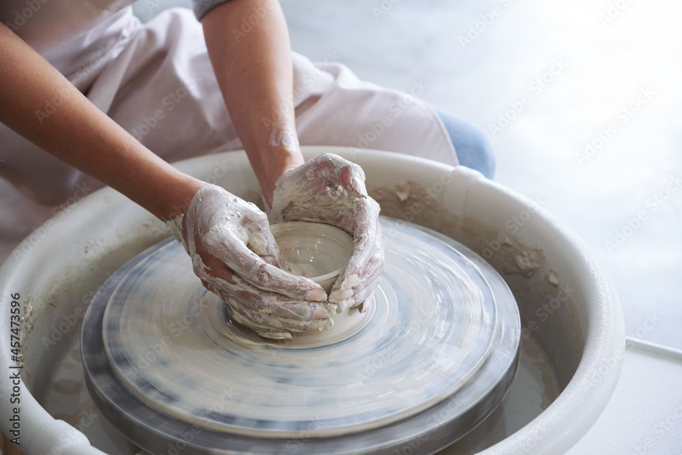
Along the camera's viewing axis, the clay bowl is 79.7 centimeters out.
